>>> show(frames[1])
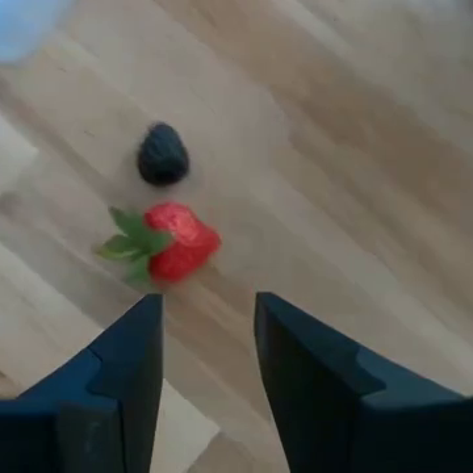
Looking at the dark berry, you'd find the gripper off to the right in this shot.
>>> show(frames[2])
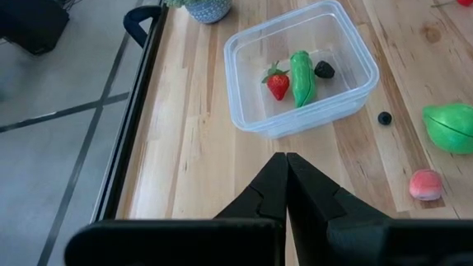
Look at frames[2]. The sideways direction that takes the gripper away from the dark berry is left.
